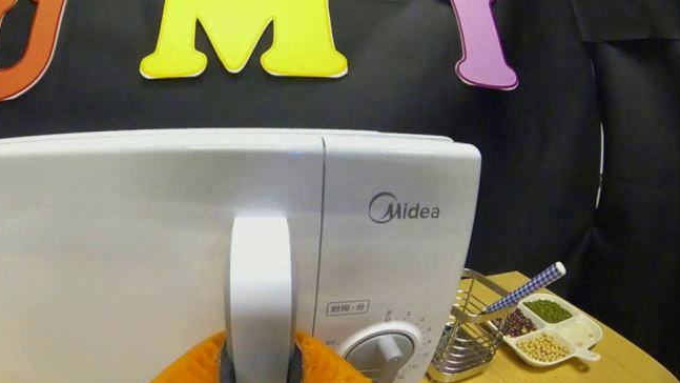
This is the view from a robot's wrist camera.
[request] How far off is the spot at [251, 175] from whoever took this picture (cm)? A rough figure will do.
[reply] Roughly 12 cm.
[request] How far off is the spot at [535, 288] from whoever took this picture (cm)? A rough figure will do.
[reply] Roughly 24 cm.
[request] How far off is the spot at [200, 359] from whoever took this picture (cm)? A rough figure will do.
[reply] Roughly 10 cm.
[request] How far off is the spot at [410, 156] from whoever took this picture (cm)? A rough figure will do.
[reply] Roughly 13 cm.
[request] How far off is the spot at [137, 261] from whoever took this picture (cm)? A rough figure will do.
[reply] Roughly 11 cm.
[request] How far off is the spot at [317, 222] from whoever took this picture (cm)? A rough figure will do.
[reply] Roughly 12 cm.
